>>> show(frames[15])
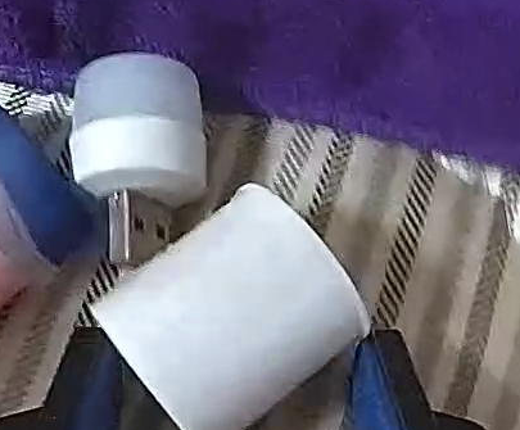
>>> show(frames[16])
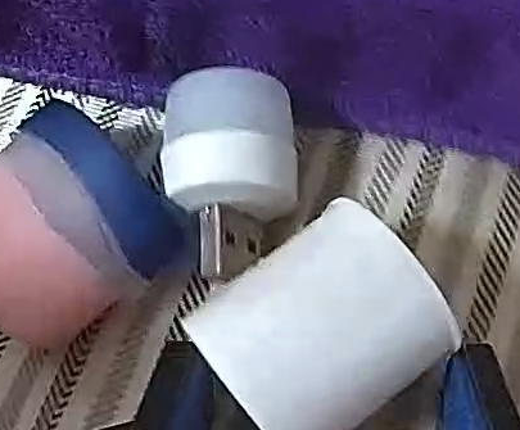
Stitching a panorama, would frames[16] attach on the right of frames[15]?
no
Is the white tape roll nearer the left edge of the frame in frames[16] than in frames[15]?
no
